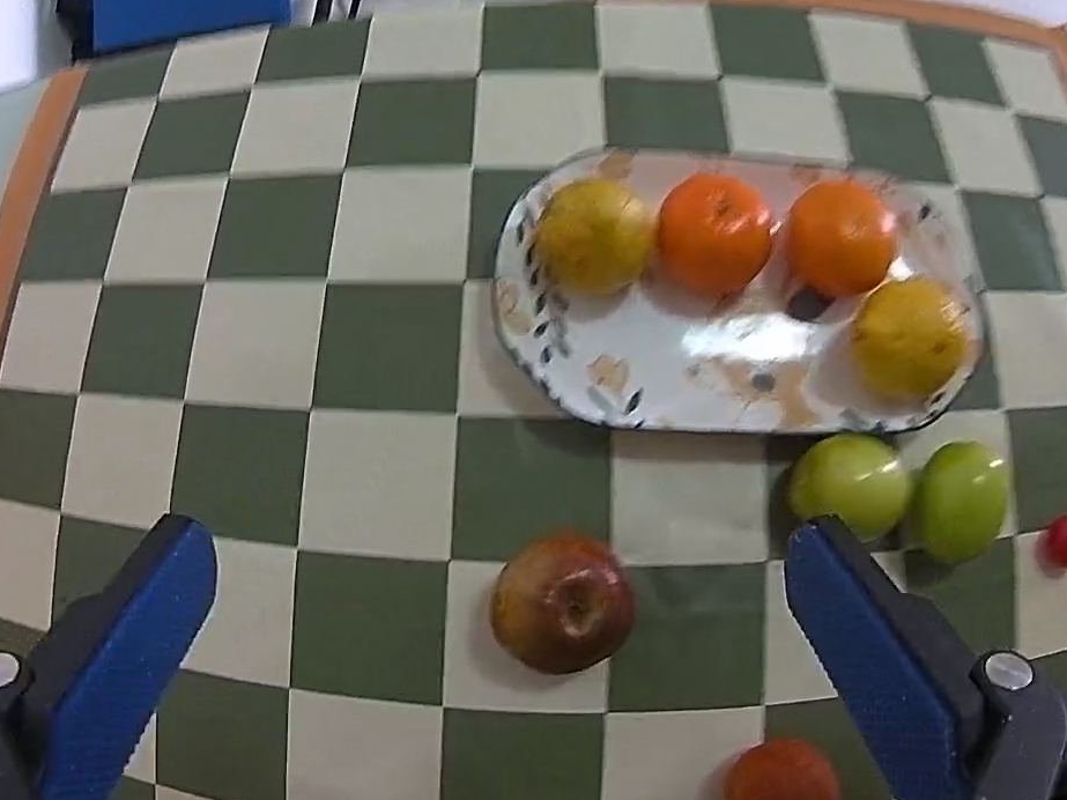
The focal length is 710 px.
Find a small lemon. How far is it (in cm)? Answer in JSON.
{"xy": [597, 231], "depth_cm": 33.2}
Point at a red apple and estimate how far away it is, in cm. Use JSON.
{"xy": [564, 597], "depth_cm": 27.4}
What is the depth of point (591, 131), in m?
0.422
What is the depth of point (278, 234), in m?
0.411
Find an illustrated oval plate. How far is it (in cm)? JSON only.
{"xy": [649, 356], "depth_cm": 35.8}
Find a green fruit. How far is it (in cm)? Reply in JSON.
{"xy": [853, 476], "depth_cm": 28.9}
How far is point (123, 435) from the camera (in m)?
0.370
